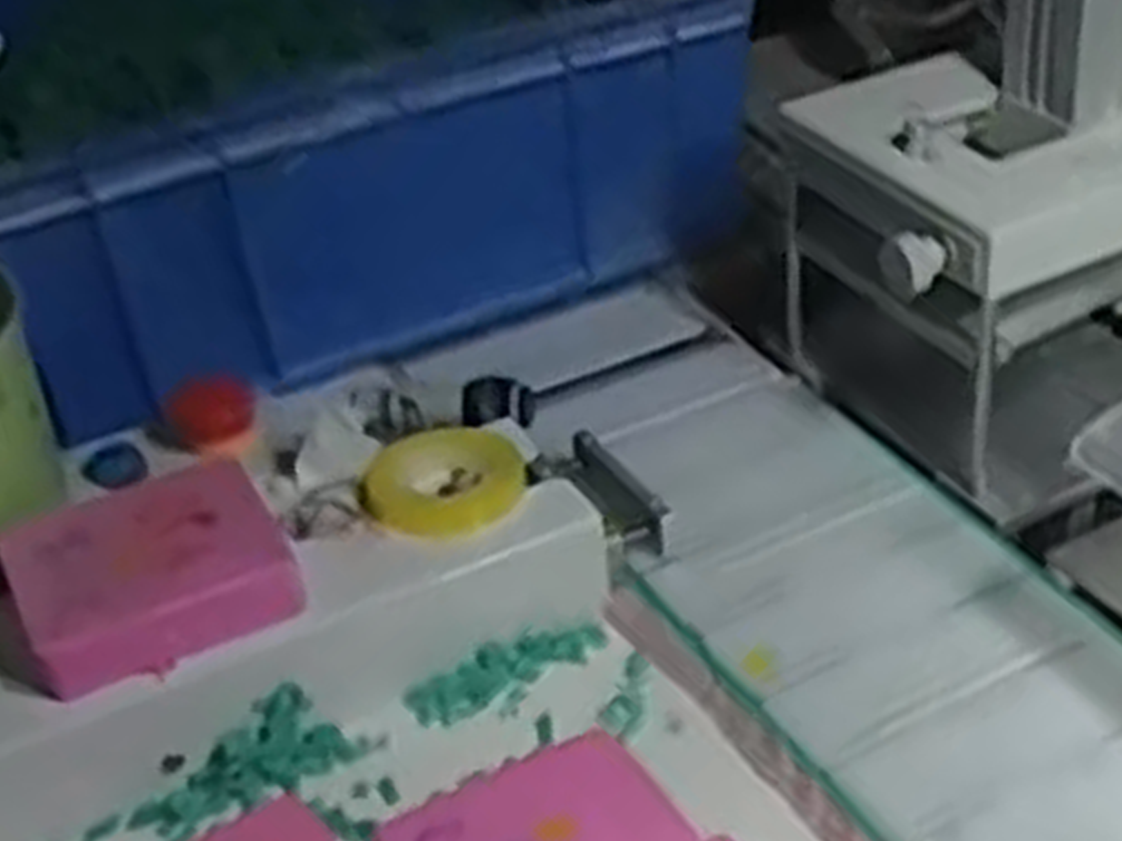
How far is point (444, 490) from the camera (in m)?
0.54
